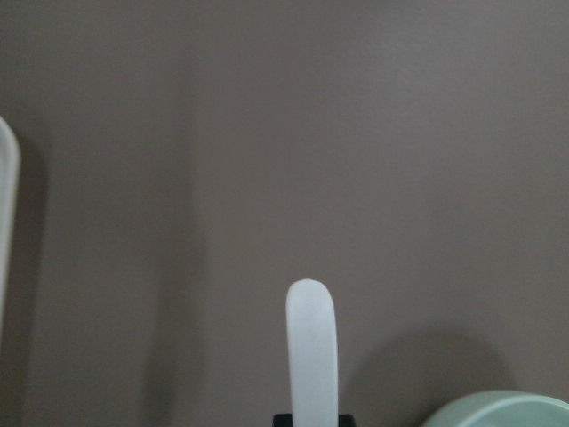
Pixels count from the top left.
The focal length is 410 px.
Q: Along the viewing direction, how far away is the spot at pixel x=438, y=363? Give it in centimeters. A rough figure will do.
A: Maybe 28 centimeters.
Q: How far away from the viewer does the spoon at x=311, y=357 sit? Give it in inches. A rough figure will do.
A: Depth: 6 inches.
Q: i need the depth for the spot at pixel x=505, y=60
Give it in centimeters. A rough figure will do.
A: 30 centimeters.
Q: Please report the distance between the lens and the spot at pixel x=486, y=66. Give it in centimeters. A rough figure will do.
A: It's 30 centimeters away.
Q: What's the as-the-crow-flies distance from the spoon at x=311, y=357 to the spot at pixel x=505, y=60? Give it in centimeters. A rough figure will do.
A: About 27 centimeters apart.
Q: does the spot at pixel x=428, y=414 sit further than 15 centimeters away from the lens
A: Yes.
